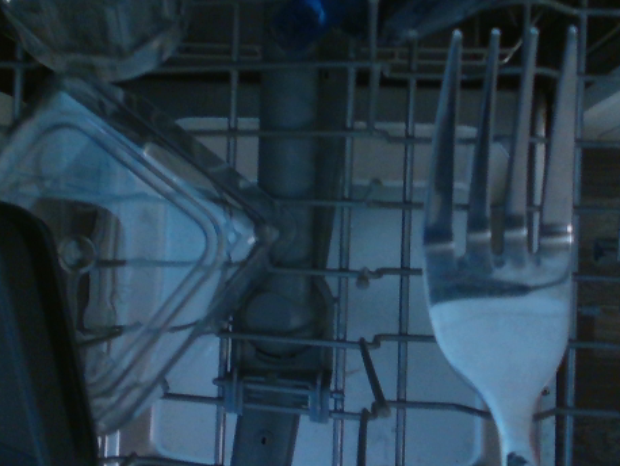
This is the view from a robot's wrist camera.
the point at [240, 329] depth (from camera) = 39.6 cm
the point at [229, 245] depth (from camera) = 36.7 cm
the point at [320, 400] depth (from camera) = 37.7 cm
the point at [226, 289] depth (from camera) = 37.4 cm
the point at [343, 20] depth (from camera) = 30.3 cm
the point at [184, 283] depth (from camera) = 36.8 cm
